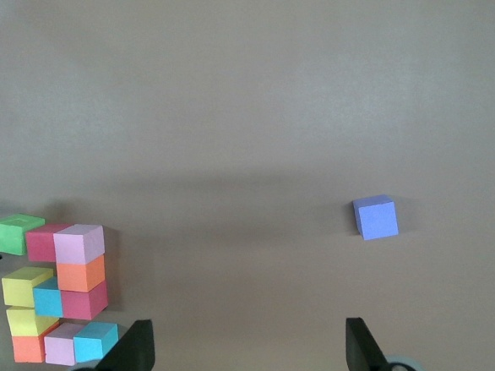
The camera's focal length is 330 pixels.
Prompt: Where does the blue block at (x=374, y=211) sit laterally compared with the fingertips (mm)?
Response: Probably 186 mm to the right.

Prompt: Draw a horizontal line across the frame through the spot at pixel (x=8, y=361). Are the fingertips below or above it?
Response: The fingertips appear above the spot at pixel (x=8, y=361) in the frame.

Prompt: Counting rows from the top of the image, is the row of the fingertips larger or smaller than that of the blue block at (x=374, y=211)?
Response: The row number is larger for the fingertips.

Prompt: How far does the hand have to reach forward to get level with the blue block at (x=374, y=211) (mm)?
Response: 384 mm from the fingertips.

